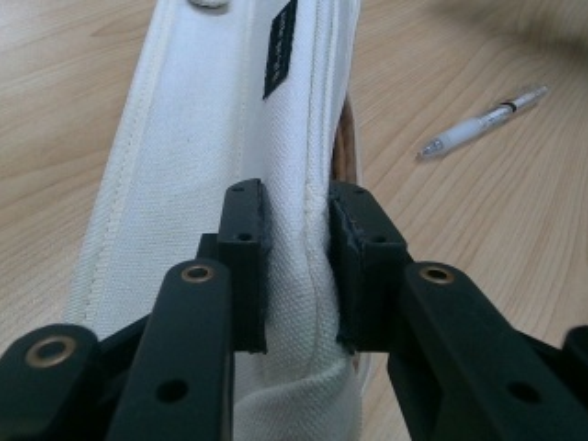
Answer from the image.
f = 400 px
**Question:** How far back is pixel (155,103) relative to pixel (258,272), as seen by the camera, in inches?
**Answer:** 4.4 in

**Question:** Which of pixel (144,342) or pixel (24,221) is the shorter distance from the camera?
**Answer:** pixel (144,342)

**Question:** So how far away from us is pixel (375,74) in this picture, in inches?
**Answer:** 10.5 in

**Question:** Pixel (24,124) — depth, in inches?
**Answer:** 6.9 in

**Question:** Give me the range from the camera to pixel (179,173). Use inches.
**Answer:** 7.1 in

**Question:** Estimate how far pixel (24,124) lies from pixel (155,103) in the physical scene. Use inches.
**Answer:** 2.4 in

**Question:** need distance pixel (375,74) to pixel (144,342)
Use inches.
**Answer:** 9.8 in

